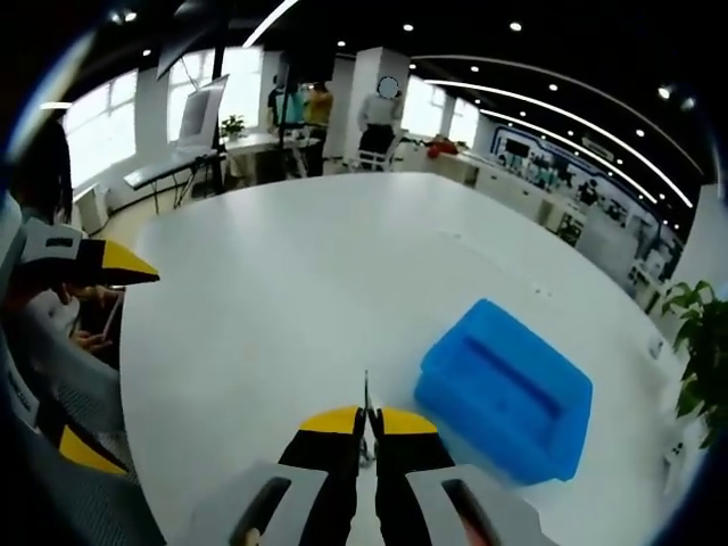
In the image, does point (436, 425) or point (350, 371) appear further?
point (350, 371)

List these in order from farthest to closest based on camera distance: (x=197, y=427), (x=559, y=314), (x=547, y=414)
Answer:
(x=559, y=314), (x=547, y=414), (x=197, y=427)

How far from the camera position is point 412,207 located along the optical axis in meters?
0.565

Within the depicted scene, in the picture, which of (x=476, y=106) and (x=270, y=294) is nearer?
(x=270, y=294)

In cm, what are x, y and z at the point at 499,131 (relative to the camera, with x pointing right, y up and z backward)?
(347.5, 413.4, -458.1)

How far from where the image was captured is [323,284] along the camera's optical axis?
0.296 metres

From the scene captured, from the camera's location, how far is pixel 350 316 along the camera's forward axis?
0.855 feet

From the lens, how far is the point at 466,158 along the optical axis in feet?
8.616

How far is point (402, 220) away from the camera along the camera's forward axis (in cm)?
49.0

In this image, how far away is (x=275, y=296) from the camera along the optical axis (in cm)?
26.8

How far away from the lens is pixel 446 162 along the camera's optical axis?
2.575 m

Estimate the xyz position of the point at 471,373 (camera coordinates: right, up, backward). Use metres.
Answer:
(0.105, -0.086, -0.217)

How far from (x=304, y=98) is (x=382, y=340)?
1.705 m

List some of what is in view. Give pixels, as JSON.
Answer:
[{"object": "tweezers", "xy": [364, 393]}]

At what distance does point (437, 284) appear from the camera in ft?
1.082

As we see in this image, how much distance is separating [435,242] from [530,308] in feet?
0.692

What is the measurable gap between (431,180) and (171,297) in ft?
3.107

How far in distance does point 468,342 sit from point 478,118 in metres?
6.746
